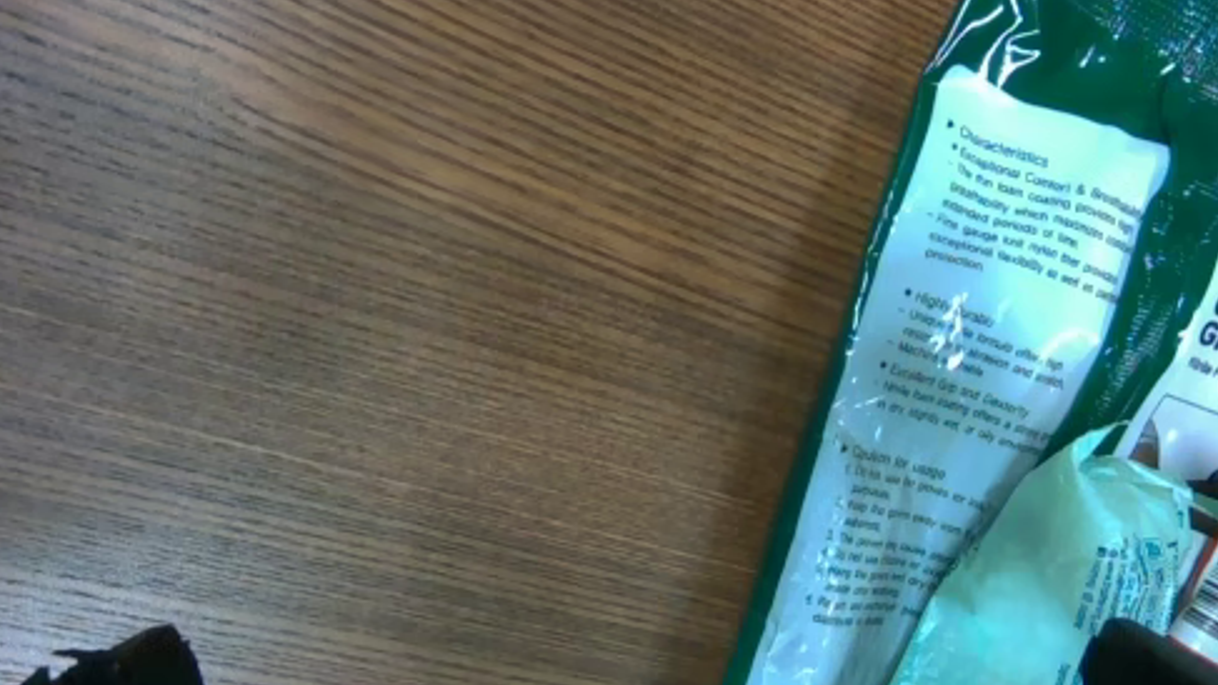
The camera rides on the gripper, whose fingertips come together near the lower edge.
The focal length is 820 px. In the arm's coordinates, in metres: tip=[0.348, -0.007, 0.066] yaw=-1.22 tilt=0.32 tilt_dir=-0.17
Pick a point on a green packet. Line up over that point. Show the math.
Green packet: pixel (1166, 221)
Going straight down, the gripper lands at: (593, 477)
Offset right in the image ≈ 0.118 m
Offset up in the image ≈ 0.055 m
Image right, in the arm's axes = (cos(yaw), sin(yaw)) = (cos(-1.22), sin(-1.22)) = (0.344, -0.939)
Image up, in the arm's axes = (-sin(yaw), cos(yaw)) = (0.939, 0.344)
Move = offset right × image right + offset up × image up = 0.118 × (0.344, -0.939) + 0.055 × (0.939, 0.344) = (0.092, -0.092) m
New position = tip + move = (0.348, -0.007) + (0.092, -0.092) = (0.440, -0.099) m
Distance to move = √(0.092² + (-0.092)²) = 0.130 m
Lined up before moving (within 0.02 m)? 0.130 ≥ 0.02, so no
